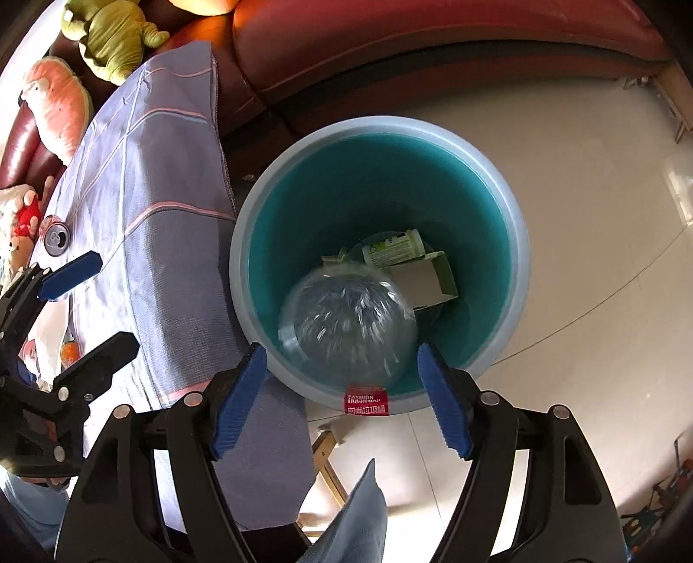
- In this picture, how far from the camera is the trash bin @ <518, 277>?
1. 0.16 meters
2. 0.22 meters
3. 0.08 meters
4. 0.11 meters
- 1.
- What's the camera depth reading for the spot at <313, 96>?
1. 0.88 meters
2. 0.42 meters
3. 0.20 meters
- 2.
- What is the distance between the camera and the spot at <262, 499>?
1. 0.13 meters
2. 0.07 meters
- 1.
